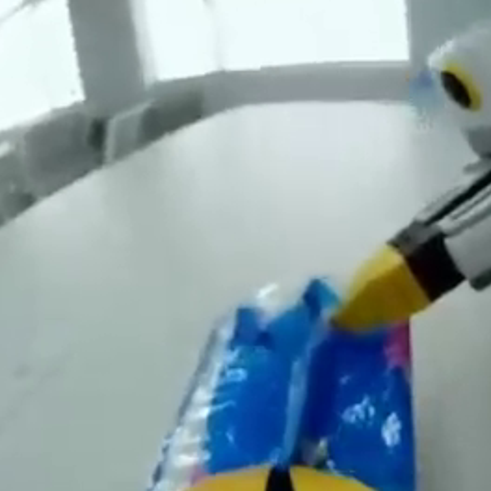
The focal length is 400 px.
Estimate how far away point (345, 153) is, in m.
0.862
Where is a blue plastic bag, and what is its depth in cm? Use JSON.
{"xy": [287, 391], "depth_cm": 16.9}
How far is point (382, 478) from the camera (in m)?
0.137
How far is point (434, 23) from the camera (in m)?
1.584
